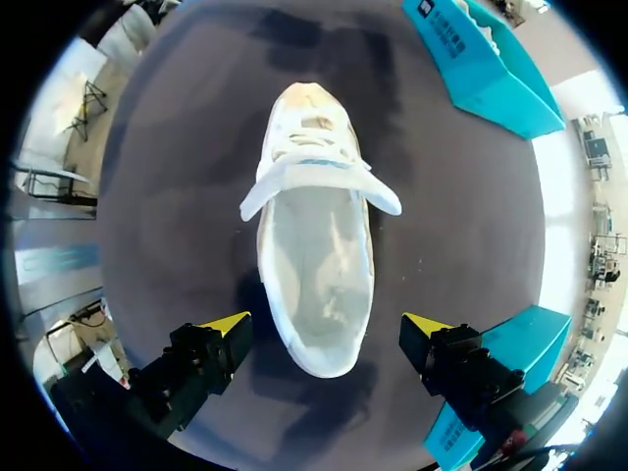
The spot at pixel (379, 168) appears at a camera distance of twenty-four centimetres.
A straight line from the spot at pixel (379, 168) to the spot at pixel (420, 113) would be thirteen centimetres long.
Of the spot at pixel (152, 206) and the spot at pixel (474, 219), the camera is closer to the spot at pixel (152, 206).
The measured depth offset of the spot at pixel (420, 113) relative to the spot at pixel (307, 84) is eight centimetres.
